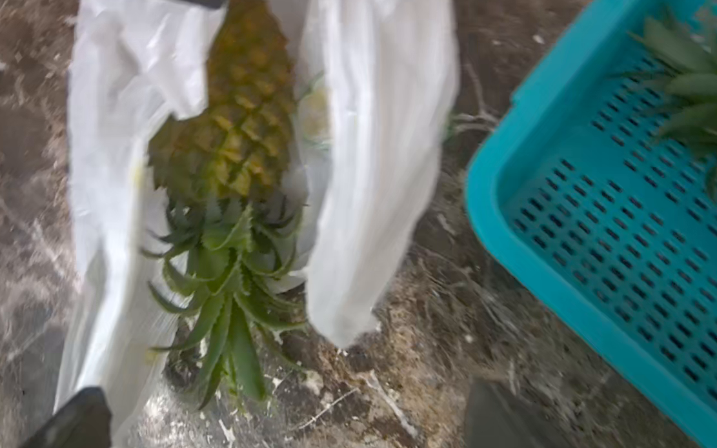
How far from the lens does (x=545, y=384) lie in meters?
0.304

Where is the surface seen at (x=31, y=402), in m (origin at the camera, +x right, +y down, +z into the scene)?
(-0.217, 0.110, 0.273)

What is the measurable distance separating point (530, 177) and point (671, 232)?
9.3cm

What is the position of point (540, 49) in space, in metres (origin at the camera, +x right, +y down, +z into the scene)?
(0.135, -0.125, 0.339)

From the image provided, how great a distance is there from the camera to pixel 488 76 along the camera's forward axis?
1.089 feet

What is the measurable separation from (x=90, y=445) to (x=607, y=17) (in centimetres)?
26.5

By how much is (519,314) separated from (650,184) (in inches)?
4.98

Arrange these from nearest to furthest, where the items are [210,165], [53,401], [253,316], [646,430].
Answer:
[210,165] < [253,316] < [53,401] < [646,430]

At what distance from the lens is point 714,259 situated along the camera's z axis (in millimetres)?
323

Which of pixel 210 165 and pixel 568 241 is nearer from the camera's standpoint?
pixel 210 165

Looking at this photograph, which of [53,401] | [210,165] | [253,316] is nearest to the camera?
[210,165]

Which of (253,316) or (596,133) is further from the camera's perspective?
(596,133)

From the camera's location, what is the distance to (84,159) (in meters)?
0.180

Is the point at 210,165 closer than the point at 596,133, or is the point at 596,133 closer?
the point at 210,165

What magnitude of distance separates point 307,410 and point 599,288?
0.200 m

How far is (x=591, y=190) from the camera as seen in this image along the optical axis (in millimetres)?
322

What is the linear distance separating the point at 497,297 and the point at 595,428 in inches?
3.36

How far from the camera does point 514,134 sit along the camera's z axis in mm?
213

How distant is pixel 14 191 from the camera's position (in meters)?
0.290

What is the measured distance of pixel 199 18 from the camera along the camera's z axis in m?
0.159

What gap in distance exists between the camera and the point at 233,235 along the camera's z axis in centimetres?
22.8

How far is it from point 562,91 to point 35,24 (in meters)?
0.390

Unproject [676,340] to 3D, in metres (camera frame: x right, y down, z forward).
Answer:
(0.191, 0.063, 0.313)
